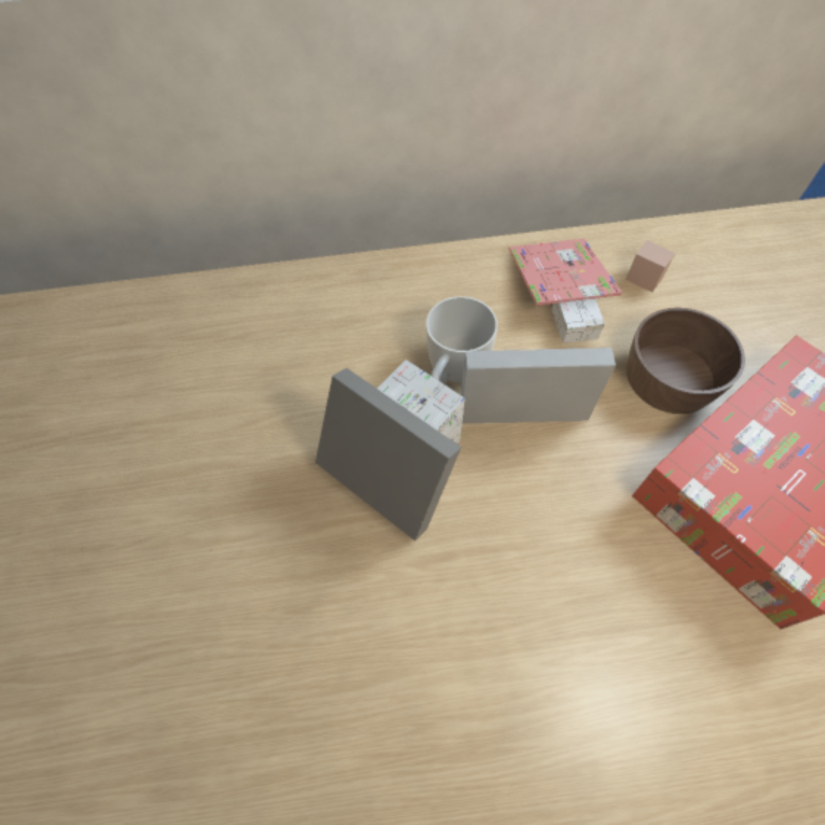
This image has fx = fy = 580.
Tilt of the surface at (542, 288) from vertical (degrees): 75
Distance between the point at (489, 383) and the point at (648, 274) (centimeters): 31.0
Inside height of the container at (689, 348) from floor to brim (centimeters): 5.4
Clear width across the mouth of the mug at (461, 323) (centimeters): 7.7
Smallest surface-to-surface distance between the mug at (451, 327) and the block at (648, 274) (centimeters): 22.3
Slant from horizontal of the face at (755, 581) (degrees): 90
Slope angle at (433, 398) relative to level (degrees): 0
